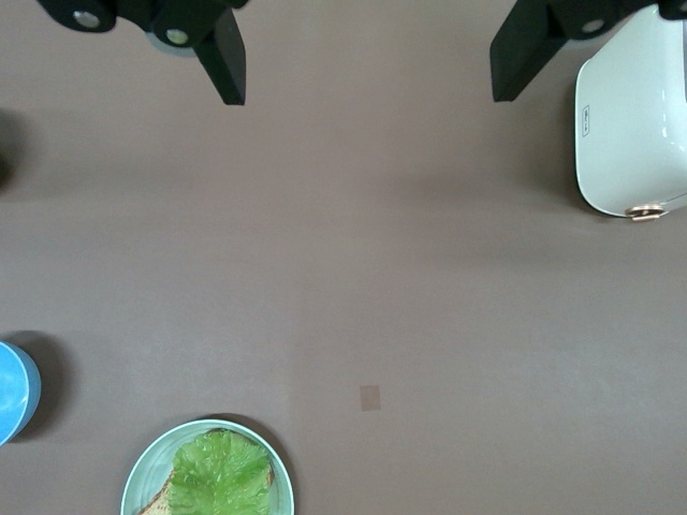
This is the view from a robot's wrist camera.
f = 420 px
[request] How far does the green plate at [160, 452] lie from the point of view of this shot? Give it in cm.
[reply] 49.4
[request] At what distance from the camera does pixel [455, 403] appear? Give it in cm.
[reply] 51.8
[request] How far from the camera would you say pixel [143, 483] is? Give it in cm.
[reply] 48.9
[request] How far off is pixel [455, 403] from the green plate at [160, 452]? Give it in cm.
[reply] 36.4
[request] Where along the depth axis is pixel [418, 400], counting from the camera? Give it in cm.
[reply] 51.9
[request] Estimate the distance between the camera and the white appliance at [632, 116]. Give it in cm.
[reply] 46.0
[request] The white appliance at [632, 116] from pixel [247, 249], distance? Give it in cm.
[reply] 48.1
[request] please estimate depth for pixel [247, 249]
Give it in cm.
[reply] 55.0
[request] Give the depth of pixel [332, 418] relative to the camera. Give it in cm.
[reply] 51.4
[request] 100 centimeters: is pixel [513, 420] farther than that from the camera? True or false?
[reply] False.
